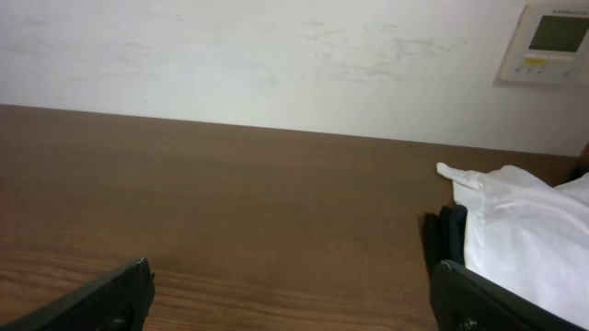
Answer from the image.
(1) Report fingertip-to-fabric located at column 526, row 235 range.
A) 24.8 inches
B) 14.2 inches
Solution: B
